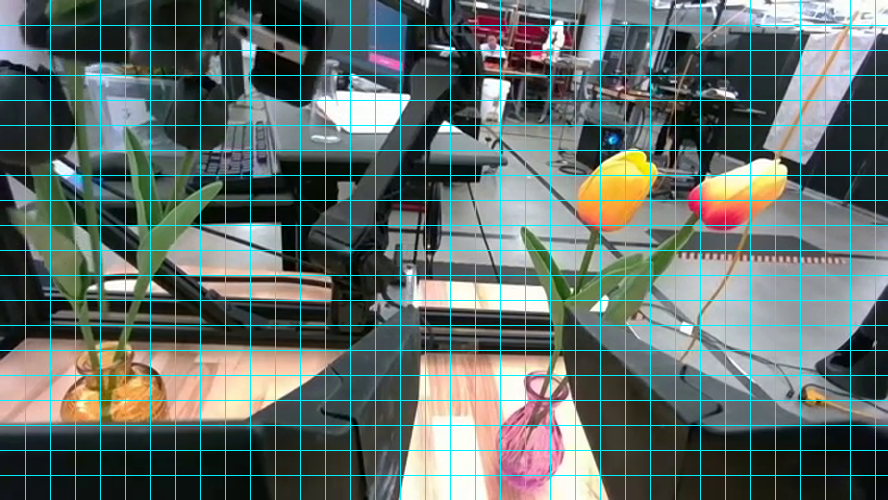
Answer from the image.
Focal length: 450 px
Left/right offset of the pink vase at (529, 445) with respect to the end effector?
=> right by 2.3 inches
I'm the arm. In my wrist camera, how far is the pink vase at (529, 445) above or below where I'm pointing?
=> down by 9.6 inches
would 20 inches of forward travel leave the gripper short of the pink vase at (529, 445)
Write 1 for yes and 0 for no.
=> 0
